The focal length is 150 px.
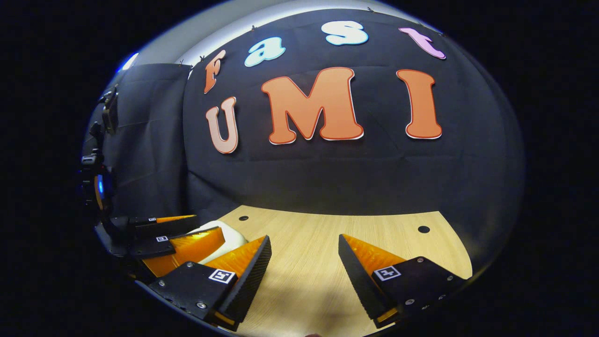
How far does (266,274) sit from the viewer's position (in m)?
0.347

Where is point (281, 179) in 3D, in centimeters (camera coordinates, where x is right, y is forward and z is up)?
(-8.5, 65.2, -3.2)

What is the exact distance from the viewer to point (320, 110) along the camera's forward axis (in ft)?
1.533

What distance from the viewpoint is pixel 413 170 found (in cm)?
43.4

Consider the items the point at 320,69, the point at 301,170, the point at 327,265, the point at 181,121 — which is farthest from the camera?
the point at 181,121

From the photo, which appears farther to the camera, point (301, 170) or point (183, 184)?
point (183, 184)

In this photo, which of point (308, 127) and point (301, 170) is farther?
point (301, 170)

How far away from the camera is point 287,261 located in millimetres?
407

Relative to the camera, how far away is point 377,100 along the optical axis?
0.392m

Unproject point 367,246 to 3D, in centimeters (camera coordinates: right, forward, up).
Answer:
(5.8, 11.0, -7.4)

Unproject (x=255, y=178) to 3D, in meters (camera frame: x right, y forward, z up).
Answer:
(-0.219, 0.700, -0.028)

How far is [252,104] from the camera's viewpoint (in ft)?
1.846

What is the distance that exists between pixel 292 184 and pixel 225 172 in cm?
40.1

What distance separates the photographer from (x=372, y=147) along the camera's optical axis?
463 millimetres

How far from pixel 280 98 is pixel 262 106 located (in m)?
0.091

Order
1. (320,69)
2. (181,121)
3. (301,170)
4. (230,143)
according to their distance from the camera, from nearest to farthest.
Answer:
(320,69), (301,170), (230,143), (181,121)

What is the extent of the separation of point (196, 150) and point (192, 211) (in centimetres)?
52.5

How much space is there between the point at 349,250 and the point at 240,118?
69.3cm

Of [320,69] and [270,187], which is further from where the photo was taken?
[270,187]

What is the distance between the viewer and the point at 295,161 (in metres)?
0.590

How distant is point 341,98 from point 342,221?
21.31 inches

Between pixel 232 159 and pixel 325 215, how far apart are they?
548 millimetres

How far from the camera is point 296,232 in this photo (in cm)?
56.5
